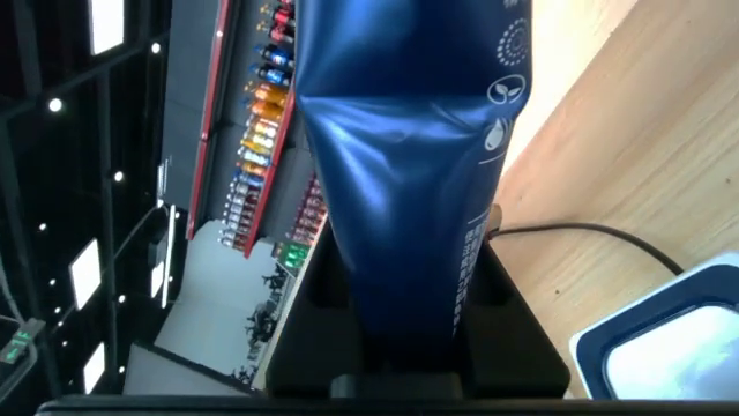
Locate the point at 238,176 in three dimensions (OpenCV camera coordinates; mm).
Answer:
(-765, -180, 2198)

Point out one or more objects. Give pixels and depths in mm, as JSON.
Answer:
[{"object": "blue tube", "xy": [403, 150], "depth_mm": 53}, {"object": "scanner", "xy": [669, 354], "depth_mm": 162}]

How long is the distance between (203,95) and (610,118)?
207.5 centimetres

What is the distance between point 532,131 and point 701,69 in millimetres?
166

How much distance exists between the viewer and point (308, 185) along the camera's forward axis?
217.3 cm

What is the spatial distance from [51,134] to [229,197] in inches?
86.10

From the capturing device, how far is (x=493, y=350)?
72mm

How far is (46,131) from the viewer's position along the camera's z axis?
3.147 m

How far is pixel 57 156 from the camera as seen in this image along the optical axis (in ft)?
10.843

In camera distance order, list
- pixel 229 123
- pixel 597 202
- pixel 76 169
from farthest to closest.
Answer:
1. pixel 76 169
2. pixel 229 123
3. pixel 597 202

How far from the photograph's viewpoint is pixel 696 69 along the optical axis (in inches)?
10.32

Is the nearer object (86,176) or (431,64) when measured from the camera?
(431,64)

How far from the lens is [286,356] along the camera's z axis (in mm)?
70

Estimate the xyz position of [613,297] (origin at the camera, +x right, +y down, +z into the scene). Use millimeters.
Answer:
(176, 65, 270)

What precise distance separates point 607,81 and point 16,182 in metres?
4.030

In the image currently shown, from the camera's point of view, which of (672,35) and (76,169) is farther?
(76,169)

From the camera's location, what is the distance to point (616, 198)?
0.296 m

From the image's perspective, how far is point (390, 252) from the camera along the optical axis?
0.063m
